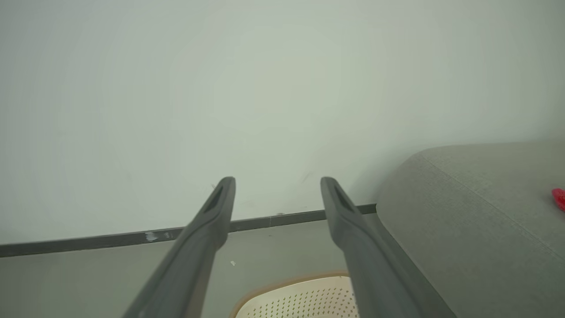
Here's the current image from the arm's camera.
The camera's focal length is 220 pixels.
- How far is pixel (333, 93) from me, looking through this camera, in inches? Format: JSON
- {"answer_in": 20.2}
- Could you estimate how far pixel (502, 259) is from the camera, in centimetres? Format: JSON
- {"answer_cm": 34.1}
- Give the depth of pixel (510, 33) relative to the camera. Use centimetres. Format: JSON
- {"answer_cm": 52.1}
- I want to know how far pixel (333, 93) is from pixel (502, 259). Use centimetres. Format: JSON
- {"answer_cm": 44.1}
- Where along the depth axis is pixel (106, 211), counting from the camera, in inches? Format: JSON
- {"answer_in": 21.4}
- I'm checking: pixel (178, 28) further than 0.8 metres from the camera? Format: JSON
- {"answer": false}
